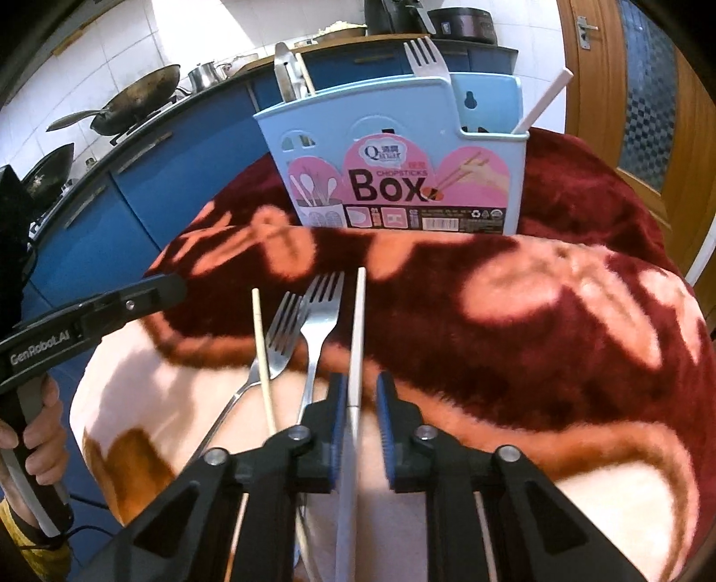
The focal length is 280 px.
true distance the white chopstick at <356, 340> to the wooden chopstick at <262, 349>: 56 mm
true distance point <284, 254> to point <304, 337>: 85 mm
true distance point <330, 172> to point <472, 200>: 101 mm
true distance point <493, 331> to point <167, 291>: 180 mm
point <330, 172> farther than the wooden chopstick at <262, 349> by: 27 mm
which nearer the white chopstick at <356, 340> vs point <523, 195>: the white chopstick at <356, 340>
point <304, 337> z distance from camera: 151 mm
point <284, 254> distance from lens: 205 mm
